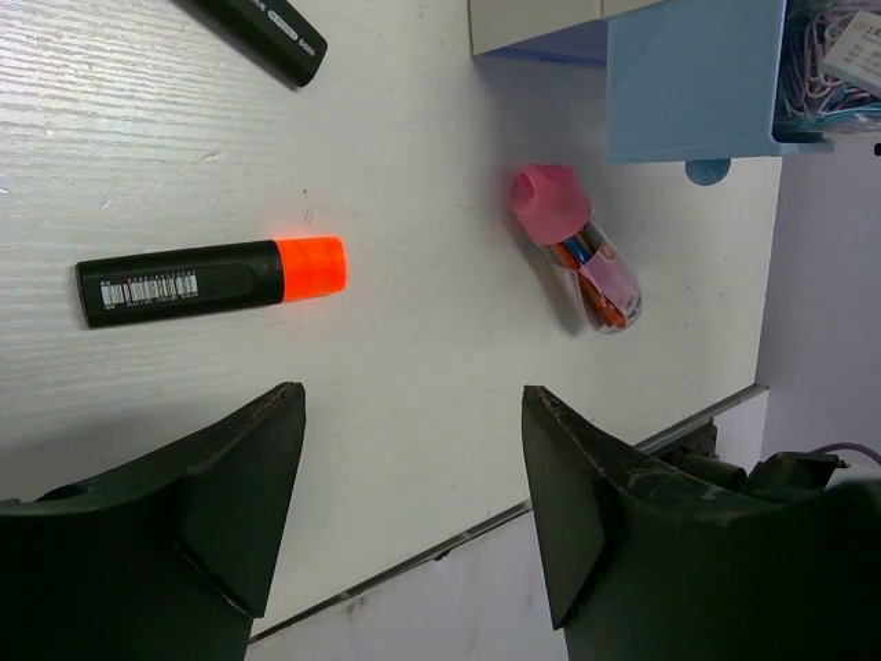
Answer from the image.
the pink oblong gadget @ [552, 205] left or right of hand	right
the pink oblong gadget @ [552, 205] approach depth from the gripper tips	0.177 m
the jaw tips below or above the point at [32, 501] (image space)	above
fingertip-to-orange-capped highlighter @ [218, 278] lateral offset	0.079 m left
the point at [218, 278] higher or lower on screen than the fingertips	higher
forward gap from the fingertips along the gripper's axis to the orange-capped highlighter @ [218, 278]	0.070 m
